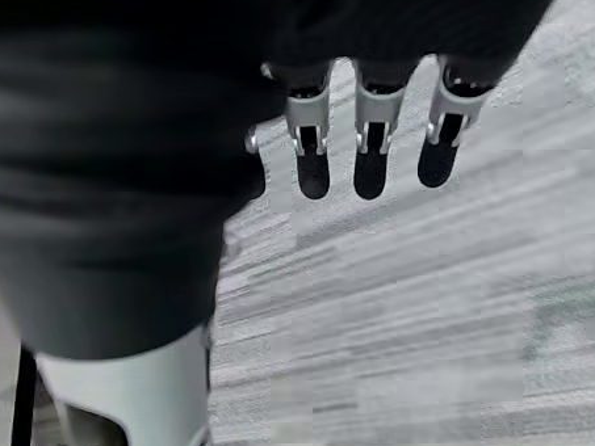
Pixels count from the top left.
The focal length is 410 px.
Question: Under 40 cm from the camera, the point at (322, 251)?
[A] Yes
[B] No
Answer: B

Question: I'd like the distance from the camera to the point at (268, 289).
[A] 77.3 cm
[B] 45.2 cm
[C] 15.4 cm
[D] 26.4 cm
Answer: A

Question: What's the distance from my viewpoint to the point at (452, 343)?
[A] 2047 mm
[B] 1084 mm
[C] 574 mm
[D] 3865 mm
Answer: C

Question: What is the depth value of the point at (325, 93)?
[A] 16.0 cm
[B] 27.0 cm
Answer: A

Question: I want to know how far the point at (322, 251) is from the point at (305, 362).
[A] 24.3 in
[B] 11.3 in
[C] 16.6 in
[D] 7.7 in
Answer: D

